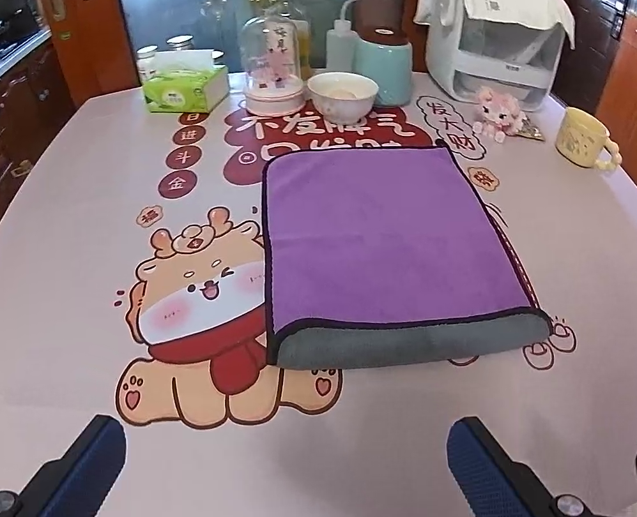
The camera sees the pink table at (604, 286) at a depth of 43 cm.
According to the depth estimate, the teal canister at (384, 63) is 61 cm from the camera.
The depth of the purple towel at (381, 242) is 45 cm.
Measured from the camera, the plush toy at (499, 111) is 60 cm away.
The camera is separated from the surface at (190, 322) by 37 cm.
